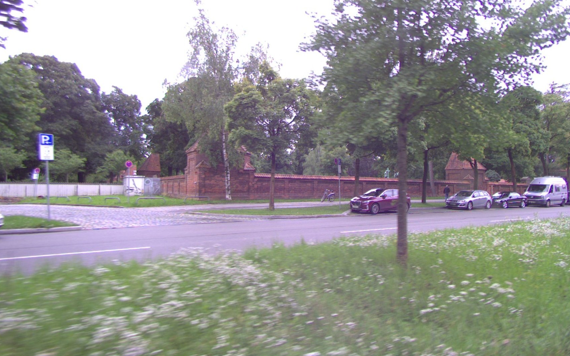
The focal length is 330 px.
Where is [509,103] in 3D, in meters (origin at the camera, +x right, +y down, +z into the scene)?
(3.50, -1.13, 5.06)

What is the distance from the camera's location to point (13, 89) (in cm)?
1259

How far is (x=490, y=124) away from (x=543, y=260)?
2061 mm

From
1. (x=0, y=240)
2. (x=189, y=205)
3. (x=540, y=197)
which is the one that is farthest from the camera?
(x=540, y=197)

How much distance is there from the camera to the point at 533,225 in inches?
333

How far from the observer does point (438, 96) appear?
5044 millimetres

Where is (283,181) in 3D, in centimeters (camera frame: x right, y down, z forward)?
(-14, 32, 2914)

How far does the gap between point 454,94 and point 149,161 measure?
62.9 metres

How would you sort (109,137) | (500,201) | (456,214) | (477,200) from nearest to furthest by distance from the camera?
1. (456,214)
2. (477,200)
3. (500,201)
4. (109,137)

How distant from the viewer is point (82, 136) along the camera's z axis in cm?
5901

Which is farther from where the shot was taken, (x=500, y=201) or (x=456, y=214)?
(x=500, y=201)

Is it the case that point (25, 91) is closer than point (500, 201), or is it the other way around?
point (25, 91)

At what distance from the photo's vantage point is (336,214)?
18.7 metres

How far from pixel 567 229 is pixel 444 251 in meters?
4.70

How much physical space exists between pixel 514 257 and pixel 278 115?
41.4 feet

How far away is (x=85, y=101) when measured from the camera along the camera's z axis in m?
49.1

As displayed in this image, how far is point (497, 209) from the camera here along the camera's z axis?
23595mm

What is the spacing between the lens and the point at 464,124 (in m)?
5.27

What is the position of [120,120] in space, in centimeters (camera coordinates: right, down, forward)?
(-2737, -920, 5556)

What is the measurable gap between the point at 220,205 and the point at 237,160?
4205 mm

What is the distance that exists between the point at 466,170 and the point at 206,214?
39.2 m

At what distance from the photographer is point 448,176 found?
45.7 meters

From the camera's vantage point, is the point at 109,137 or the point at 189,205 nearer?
the point at 189,205
